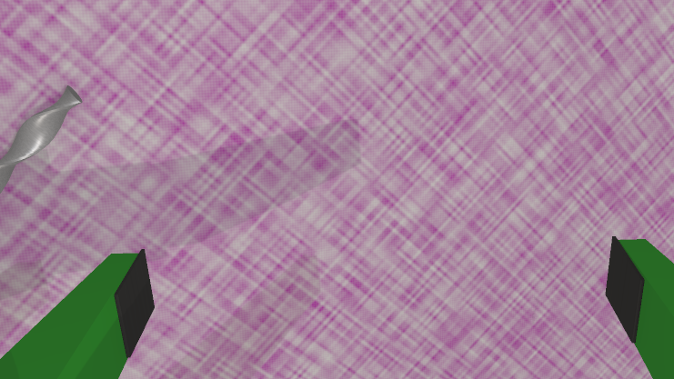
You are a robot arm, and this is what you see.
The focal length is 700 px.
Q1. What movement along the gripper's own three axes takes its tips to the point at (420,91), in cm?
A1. 1.4 to the right, then 0.4 up, then 9.8 forward

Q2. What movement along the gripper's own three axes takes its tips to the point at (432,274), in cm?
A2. 1.9 to the right, then 6.0 down, then 9.5 forward

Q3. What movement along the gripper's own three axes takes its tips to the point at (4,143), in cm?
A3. 9.8 to the left, then 0.1 up, then 6.4 forward

